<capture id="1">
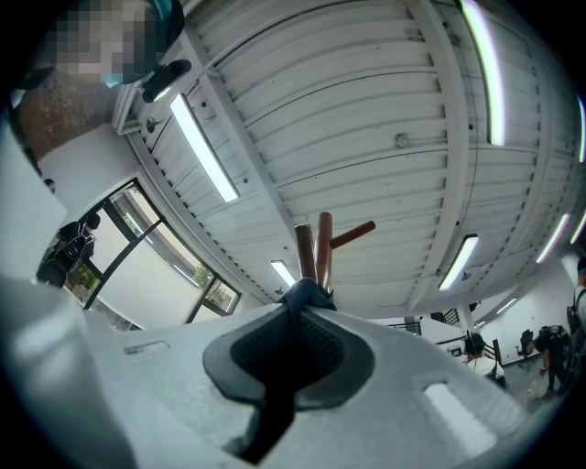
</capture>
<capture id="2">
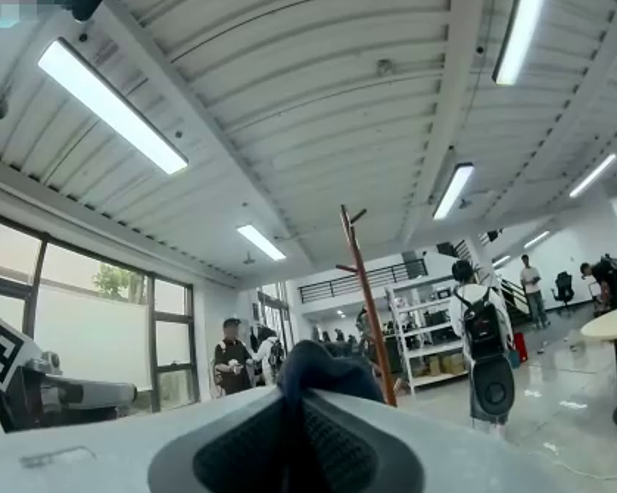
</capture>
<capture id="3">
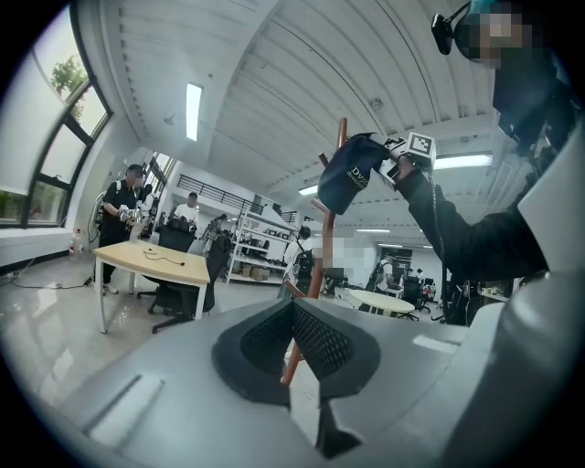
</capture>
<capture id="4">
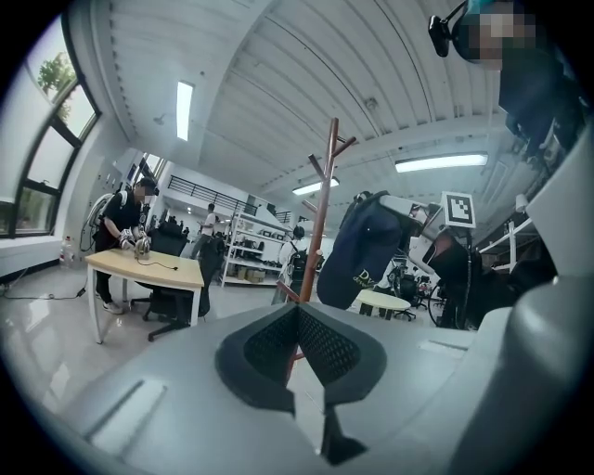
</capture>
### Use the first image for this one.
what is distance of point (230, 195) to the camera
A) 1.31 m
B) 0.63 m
A

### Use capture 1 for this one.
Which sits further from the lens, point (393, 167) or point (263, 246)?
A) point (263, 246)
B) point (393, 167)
A

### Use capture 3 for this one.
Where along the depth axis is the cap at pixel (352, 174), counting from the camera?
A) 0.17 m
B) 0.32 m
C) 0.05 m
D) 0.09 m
B

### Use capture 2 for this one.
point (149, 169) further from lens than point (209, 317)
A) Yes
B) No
B

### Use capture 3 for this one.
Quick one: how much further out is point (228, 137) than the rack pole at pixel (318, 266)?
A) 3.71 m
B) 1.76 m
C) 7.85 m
B

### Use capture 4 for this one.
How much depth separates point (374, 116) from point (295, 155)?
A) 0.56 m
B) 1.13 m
B

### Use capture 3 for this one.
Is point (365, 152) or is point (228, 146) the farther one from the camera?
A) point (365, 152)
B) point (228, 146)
B

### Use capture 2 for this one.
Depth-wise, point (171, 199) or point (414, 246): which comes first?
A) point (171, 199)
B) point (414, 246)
A

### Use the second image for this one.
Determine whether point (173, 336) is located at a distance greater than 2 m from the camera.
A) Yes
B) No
A

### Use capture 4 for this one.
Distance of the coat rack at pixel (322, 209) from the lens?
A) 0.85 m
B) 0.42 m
B

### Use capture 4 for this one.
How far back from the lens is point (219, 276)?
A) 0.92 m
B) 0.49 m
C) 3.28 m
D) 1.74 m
C

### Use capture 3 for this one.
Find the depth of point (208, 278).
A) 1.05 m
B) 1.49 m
A

